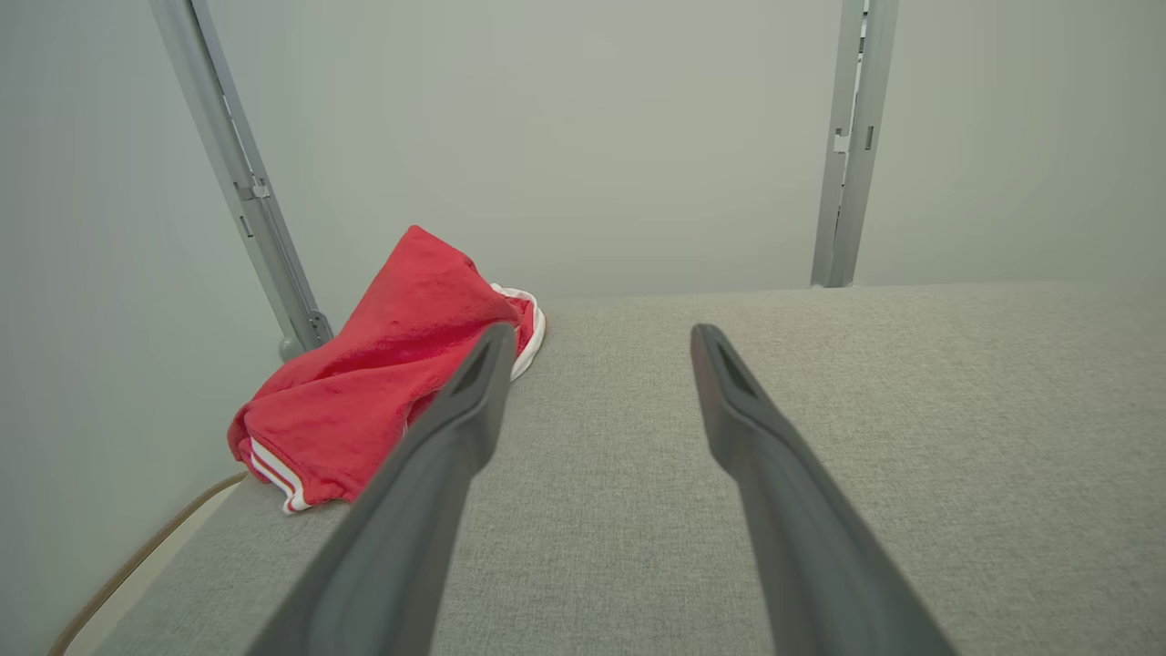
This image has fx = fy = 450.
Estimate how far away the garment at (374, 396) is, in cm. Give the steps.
Real size ≈ 19.8 cm
Edges: (285, 492), (484, 280)
Size in pixels = √((484 - 285)² + (492 - 280)²) = 291 px
Depth = focal length × real size / size in pixels = 450 × 19.8 / 291 = 30.6 cm
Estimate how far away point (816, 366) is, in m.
0.345
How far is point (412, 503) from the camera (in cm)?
6.4
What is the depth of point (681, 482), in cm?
26.4
